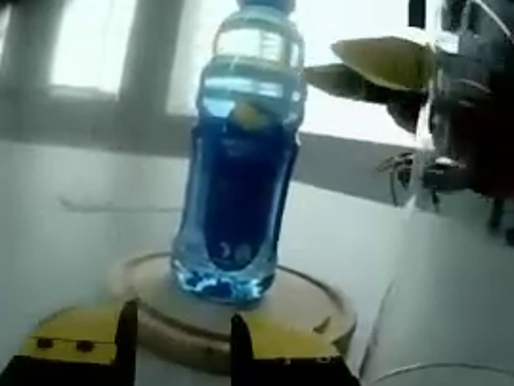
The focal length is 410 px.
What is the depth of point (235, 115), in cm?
22.7
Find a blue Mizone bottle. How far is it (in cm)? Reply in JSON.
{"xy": [253, 90], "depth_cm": 22.6}
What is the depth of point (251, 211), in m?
0.23
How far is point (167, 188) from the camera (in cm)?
74.9
